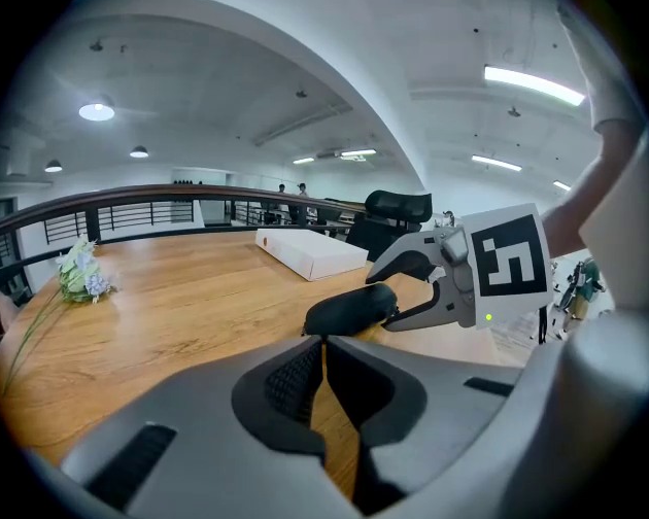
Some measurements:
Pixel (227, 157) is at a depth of 407.0 cm.
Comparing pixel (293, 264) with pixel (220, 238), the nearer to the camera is pixel (293, 264).
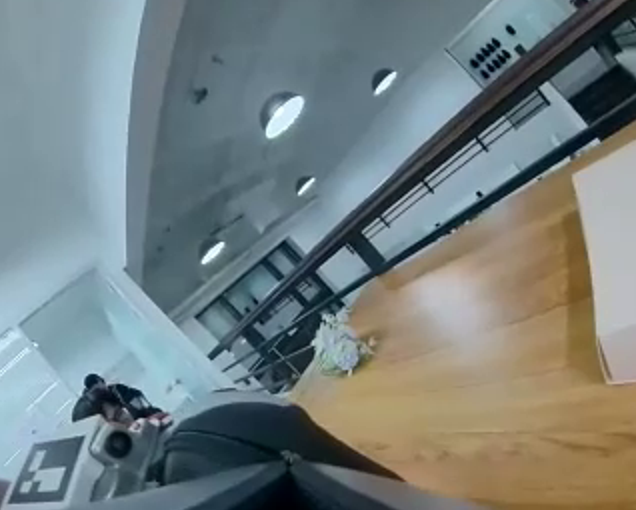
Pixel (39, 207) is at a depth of 220.8 cm.
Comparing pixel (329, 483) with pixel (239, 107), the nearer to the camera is pixel (329, 483).
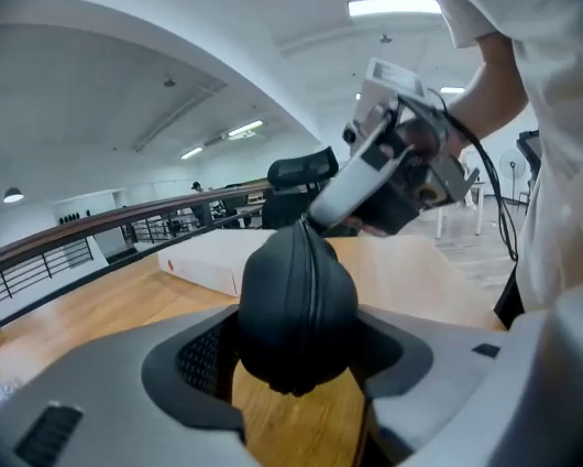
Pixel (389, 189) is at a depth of 14.1 cm.
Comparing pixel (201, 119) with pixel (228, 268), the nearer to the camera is pixel (228, 268).
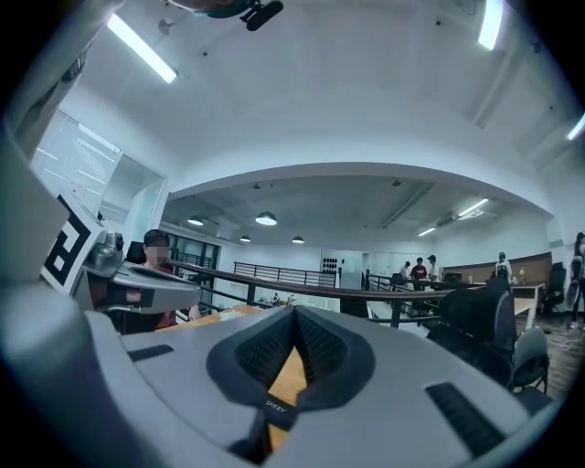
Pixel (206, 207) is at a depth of 432.9 cm.
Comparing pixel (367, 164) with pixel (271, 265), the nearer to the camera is pixel (367, 164).
